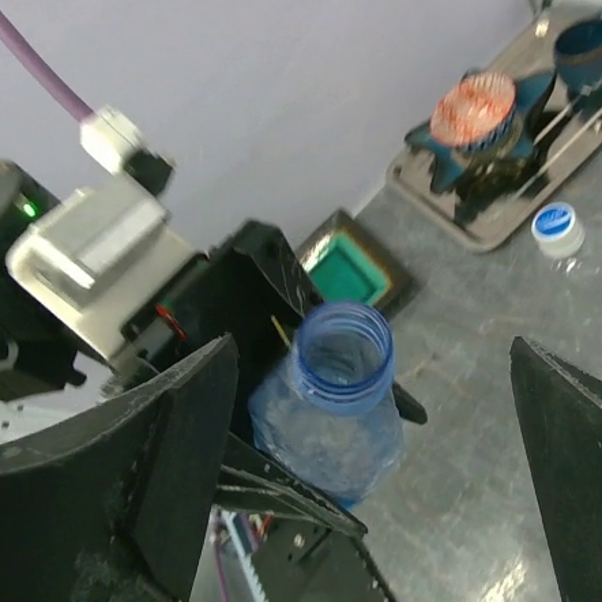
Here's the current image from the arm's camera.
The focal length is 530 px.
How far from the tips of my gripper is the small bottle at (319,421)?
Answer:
6.4 cm
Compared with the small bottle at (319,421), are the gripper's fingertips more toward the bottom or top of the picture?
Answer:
top
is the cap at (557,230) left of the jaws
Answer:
nope
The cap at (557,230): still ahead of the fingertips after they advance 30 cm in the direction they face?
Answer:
nope
